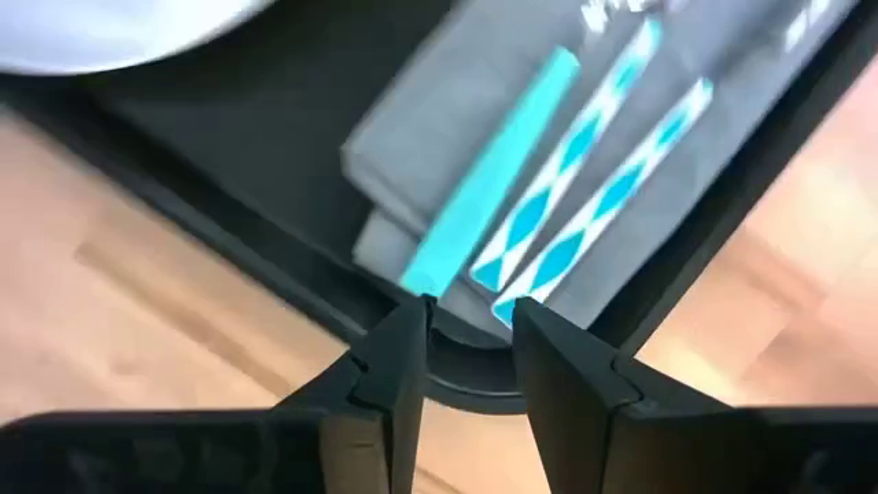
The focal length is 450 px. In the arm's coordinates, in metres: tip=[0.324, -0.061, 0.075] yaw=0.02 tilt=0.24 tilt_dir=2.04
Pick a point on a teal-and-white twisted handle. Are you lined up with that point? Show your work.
Teal-and-white twisted handle: pixel (546, 269)
Spot straight below the gripper: (482, 267)
Offset right in the image: about 0.025 m
Offset up in the image: about 0.000 m
Image right, in the arm's axes = (cos(yaw), sin(yaw)) = (cos(0.02), sin(0.02)) = (1.000, 0.020)
Image up, in the arm's axes = (-sin(yaw), cos(yaw)) = (-0.020, 1.000)
Move = offset right * image right + offset up * image up = 0.025 * (1.000, 0.020) + 0.000 * (-0.020, 1.000) = (0.025, 0.001) m
Goal = tip + move = (0.324, -0.061) + (0.025, 0.001) = (0.349, -0.060) m
Distance to move = sqrt(0.025^2 + 0.001^2) = 0.025 m
Lined up (within 0.02 m)? 0.025 >= 0.02, so no
